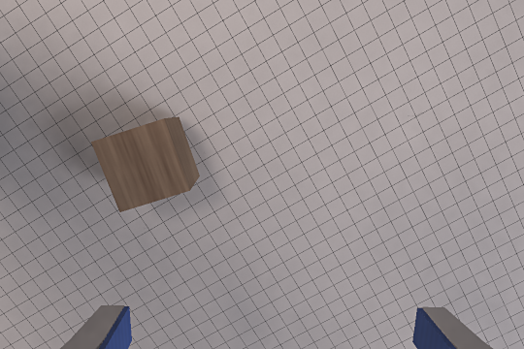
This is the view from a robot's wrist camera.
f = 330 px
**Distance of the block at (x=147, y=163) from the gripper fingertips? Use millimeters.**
Around 104 millimeters, I'd say.

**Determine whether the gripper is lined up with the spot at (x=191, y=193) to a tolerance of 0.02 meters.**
nope

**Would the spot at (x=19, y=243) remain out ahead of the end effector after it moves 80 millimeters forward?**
yep

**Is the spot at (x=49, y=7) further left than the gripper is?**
yep

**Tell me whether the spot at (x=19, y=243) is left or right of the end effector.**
Left, judging by the image.

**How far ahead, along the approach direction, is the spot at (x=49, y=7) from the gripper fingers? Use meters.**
Looks like 0.110 meters.

